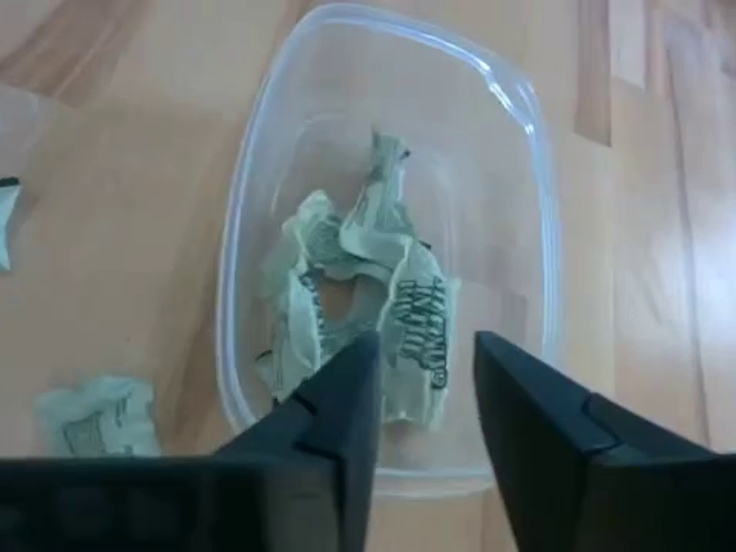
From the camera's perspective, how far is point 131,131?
17.5 cm

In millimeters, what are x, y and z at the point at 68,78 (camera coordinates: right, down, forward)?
(-103, -68, 174)

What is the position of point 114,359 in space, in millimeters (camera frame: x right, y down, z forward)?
(-75, 25, 150)

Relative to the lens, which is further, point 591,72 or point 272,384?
point 591,72

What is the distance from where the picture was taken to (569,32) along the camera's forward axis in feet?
0.885

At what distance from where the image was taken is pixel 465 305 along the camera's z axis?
0.192m

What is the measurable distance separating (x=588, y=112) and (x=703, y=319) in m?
0.117

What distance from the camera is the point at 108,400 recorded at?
140 millimetres

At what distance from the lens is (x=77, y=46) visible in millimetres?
179

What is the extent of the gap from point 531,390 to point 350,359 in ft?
0.107

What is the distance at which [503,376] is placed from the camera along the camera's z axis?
0.273 ft

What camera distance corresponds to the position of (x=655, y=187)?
24.9 cm

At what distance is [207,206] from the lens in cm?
17.4

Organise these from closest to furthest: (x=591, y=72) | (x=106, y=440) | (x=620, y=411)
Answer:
(x=620, y=411), (x=106, y=440), (x=591, y=72)

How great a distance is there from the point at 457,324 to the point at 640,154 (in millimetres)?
152

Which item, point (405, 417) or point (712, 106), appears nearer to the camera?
point (405, 417)

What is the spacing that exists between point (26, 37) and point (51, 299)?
0.095 metres
